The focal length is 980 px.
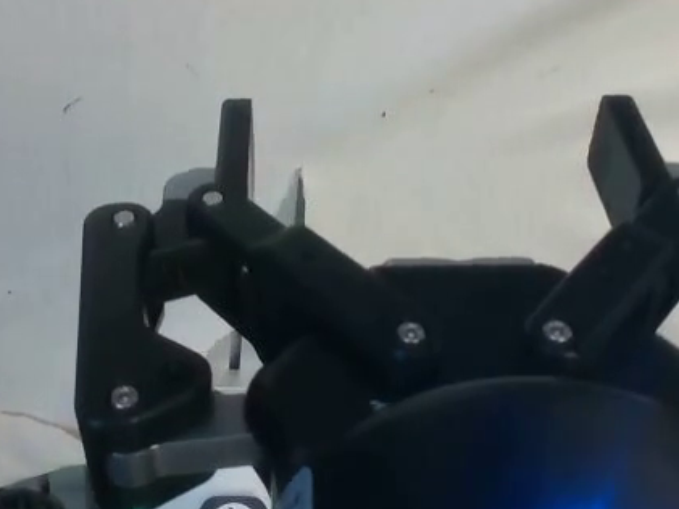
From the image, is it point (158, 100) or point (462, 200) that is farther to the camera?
point (462, 200)

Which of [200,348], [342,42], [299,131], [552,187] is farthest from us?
[200,348]

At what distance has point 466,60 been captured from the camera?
2.002ft

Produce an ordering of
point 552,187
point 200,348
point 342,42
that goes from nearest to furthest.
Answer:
point 342,42, point 552,187, point 200,348

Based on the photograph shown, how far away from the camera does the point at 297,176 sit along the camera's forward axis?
65.8cm

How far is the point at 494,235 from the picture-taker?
0.704m

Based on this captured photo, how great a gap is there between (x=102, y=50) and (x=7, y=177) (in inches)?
4.70

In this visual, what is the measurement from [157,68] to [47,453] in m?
0.387

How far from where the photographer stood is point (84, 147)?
63.2 centimetres

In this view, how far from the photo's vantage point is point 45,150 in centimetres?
63.2

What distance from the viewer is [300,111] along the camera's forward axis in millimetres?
626

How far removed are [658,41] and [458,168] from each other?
0.474ft

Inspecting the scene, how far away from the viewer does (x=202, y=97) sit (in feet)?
2.015

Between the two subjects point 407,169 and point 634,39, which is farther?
point 407,169

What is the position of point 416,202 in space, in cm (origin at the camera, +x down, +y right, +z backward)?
(-3.6, 5.3, -67.9)

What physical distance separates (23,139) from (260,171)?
0.154 metres

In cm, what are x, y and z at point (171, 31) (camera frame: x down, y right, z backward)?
(-13.4, -10.0, -58.3)

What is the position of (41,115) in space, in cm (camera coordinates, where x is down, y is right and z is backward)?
(-8.8, -18.9, -61.4)

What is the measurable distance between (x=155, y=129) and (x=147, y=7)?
0.085 m

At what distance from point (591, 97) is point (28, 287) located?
0.413 meters

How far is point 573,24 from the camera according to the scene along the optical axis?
600mm

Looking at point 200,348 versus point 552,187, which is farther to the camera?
point 200,348

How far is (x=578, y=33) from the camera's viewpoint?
0.603m
